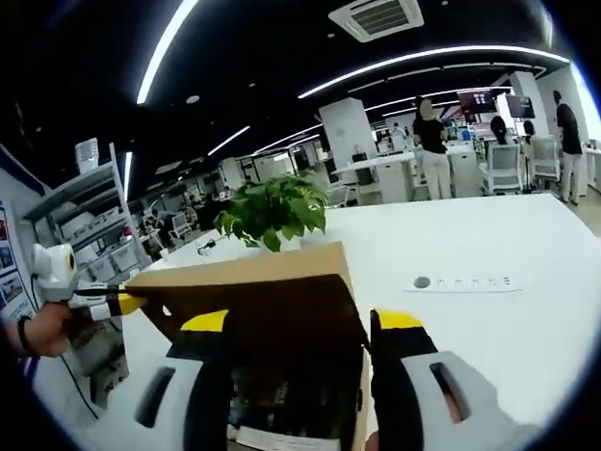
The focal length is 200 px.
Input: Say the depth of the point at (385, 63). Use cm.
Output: About 259 centimetres.
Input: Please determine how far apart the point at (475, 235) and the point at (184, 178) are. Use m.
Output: About 6.20 metres.
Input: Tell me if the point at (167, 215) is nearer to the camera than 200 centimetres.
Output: No.
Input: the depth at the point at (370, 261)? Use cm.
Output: About 53 centimetres.
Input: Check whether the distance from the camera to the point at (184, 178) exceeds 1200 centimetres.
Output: No.
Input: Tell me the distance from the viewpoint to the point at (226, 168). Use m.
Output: About 5.37 metres.
